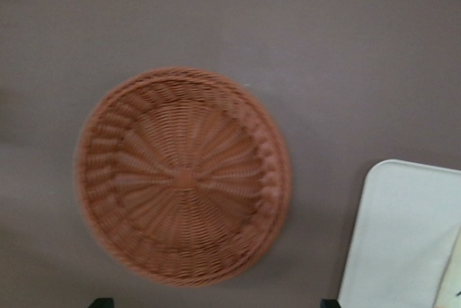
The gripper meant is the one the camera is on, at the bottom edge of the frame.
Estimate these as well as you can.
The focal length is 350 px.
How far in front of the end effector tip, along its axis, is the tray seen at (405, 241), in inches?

Roughly 12.9in ahead of the tips.

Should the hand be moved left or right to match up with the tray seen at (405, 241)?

Going by the photo, right.

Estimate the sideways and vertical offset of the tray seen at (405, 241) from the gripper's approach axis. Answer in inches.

Move 9.6in to the right and 2.9in down.

